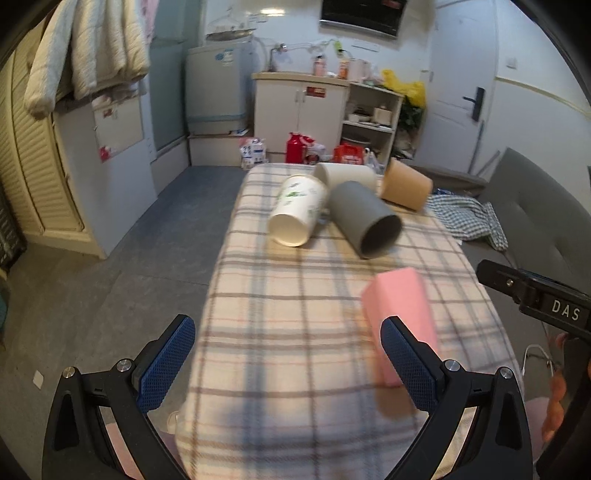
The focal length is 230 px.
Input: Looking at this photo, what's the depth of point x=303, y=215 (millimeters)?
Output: roughly 264 mm
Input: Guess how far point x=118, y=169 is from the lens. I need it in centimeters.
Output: roughly 89.6 cm
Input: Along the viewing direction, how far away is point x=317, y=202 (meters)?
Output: roughly 0.287 m
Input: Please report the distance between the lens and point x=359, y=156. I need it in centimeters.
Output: roughly 163.9 cm
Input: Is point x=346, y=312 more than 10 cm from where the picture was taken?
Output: yes
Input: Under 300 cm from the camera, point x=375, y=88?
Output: yes
